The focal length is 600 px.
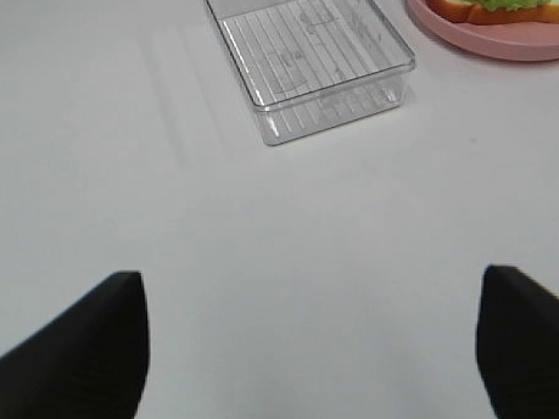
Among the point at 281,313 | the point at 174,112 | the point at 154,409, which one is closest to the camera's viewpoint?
the point at 154,409

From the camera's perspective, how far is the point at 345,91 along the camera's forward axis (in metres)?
0.450

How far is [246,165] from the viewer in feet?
1.523

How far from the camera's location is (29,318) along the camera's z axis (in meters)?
0.405

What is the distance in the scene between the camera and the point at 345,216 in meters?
0.429

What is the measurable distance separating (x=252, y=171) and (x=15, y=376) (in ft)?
1.248

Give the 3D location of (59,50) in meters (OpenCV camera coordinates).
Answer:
(-0.204, -0.148, 0.562)

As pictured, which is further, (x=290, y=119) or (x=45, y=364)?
(x=290, y=119)

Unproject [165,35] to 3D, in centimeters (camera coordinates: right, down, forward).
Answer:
(-10.9, -16.4, 56.4)

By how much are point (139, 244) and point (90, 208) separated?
2.06 inches

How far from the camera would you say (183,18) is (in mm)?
577

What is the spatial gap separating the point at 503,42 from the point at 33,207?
393 mm

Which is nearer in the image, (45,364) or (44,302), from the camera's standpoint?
(45,364)

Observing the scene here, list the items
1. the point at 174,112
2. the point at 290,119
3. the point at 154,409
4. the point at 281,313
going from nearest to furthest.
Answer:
the point at 154,409
the point at 281,313
the point at 290,119
the point at 174,112

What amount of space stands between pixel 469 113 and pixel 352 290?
186 millimetres

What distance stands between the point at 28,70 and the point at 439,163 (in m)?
0.372

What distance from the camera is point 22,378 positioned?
0.274ft

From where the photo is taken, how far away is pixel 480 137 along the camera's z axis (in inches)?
18.21

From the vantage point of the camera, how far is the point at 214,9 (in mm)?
563

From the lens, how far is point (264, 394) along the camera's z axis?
363mm

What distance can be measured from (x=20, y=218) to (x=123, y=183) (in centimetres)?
7.5

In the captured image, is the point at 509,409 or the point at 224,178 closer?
the point at 509,409

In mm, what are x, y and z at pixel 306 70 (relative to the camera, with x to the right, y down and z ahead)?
(23, -123, 522)
